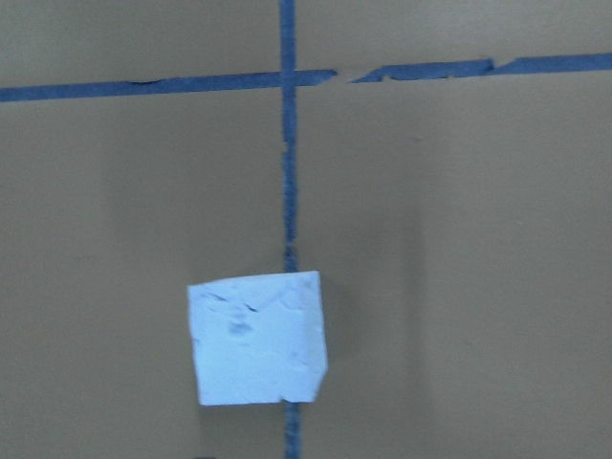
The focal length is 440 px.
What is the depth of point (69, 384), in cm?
30.3
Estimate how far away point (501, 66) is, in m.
0.269
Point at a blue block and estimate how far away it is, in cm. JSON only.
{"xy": [258, 332], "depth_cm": 22.3}
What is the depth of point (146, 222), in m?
0.298
